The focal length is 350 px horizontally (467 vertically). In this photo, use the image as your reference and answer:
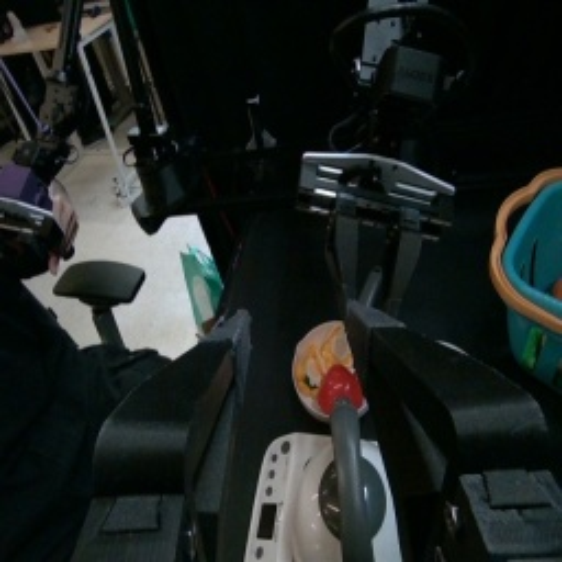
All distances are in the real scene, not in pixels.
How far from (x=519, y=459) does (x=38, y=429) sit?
30.47 inches

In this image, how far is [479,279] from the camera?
0.540 m

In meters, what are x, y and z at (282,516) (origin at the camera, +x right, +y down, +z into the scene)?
(0.000, 0.196, 0.379)

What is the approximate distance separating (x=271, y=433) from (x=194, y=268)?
1237mm

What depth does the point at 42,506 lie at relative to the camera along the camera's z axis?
571 millimetres

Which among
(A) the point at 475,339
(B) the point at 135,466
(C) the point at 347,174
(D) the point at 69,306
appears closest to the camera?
(B) the point at 135,466

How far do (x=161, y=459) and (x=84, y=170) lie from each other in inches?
159.14

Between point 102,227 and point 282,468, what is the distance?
8.953 feet

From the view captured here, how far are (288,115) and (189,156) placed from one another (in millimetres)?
267

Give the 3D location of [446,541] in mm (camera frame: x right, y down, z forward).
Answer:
(38, 45, 79)

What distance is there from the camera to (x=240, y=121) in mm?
929

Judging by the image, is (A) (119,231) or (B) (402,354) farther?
(A) (119,231)

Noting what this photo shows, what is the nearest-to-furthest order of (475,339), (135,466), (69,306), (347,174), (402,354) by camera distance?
1. (135,466)
2. (402,354)
3. (347,174)
4. (475,339)
5. (69,306)

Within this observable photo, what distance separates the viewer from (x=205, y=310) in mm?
1683

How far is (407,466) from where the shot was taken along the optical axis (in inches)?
4.16

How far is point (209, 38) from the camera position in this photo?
0.838 meters

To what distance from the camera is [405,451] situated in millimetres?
108

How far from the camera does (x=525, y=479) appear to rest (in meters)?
0.071

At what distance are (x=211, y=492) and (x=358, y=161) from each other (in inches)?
10.92

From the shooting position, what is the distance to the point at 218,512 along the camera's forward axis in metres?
0.100

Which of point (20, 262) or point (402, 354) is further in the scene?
point (20, 262)

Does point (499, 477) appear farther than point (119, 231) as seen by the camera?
No

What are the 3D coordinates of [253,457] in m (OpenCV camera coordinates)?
(-0.038, 0.175, 0.452)
